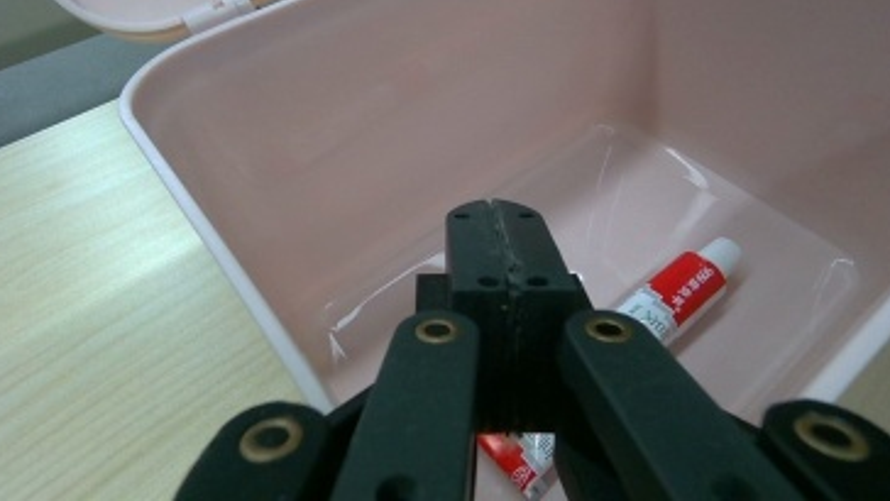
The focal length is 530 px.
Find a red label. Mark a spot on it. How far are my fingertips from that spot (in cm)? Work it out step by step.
Where the fingertips would meet: pixel (492, 243), depth ≈ 11.4 cm
Red label: pixel (685, 284), depth ≈ 21.5 cm
Forward = object depth - fingertip depth = 21.5 - 11.4 = 10.1 cm
Right of the fingertips ≈ 8.8 cm
Down from the fingertips ≈ 2.4 cm
Distance = √(forward² + right² + down²) = √(10.1² + 8.8² + 2.4²) = 13.6 cm
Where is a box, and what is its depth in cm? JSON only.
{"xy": [676, 76], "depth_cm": 28.0}
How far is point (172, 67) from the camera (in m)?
0.172
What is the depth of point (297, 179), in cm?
22.0
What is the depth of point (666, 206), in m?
0.267
